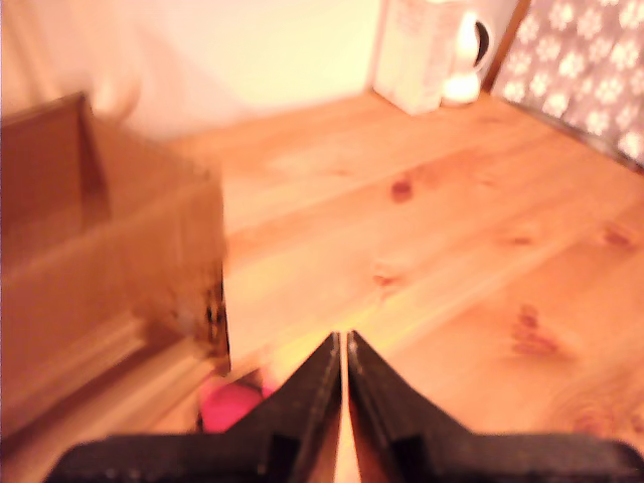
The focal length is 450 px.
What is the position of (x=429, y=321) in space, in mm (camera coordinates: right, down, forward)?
(87, 64, 380)

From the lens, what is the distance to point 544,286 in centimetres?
42.3

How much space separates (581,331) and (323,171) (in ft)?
0.993

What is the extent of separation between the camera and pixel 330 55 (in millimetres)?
602

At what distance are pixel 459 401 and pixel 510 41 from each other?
56.4 cm

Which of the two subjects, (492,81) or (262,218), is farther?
(492,81)

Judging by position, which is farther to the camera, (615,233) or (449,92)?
(449,92)

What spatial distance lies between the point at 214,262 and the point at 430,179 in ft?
1.133

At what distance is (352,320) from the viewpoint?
37.4cm

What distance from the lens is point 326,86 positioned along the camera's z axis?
2.073ft

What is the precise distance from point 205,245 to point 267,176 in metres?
0.281

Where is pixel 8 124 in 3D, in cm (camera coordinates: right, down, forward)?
(-15.8, -6.0, 22.7)

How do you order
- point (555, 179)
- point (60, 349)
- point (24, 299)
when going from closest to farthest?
point (24, 299), point (60, 349), point (555, 179)

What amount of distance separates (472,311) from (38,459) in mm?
330

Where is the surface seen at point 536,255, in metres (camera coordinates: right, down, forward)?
(0.210, 0.010, 0.453)

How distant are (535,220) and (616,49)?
27.2 cm

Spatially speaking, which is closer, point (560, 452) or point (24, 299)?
point (560, 452)

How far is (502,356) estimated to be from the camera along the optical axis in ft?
1.187

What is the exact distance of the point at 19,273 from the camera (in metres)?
0.165

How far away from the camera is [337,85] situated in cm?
64.1

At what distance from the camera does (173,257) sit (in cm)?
22.3

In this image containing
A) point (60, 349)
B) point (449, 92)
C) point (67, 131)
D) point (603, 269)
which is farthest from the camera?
point (449, 92)

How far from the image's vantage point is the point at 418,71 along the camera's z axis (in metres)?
0.602
